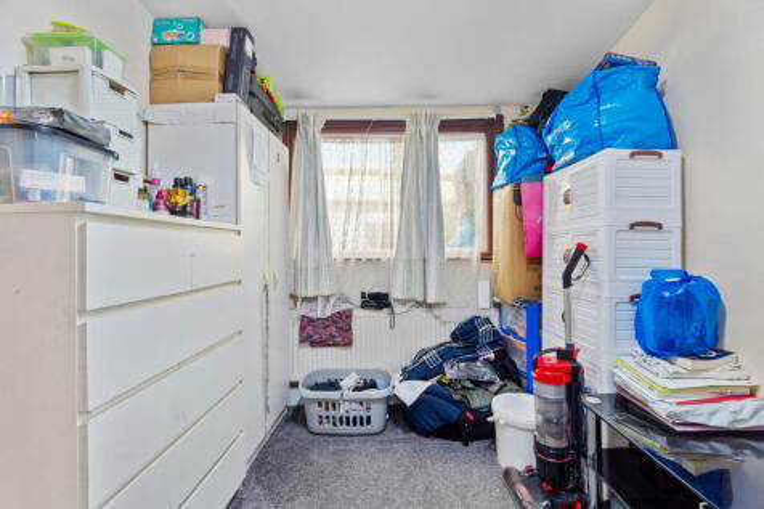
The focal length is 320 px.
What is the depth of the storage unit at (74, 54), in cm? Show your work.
Opposite edges: (23, 42), (124, 59)
Actual span ≈ 33.4 cm
Apparent span = √((124 − 23)² + (59 − 42)²) = 102 px
Depth = focal length × actual span ÷ apparent span = 320 × 33.4 ÷ 102 = 104.8 cm
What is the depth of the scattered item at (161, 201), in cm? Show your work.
Opposite edges: (159, 188), (162, 211)
Actual span ≈ 9.1 cm
Apparent span = √((162 − 159)² + (211 − 188)²) = 23 px
Depth = focal length × actual span ÷ apparent span = 320 × 9.1 ÷ 23 = 126.6 cm
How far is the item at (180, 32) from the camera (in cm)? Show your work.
Opposite edges: (152, 28), (203, 26)
Actual span ≈ 27.2 cm
Apparent span = √((203 − 152)² + (28 − 26)²) = 51 px
Depth = focal length × actual span ÷ apparent span = 320 × 27.2 ÷ 51 = 170.7 cm
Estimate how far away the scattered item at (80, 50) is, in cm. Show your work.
Opposite edges: (23, 40), (124, 57)
Actual span ≈ 32.7 cm
Apparent span = √((124 − 23)² + (57 − 40)²) = 102 px
Depth = focal length × actual span ÷ apparent span = 320 × 32.7 ÷ 102 = 102.6 cm
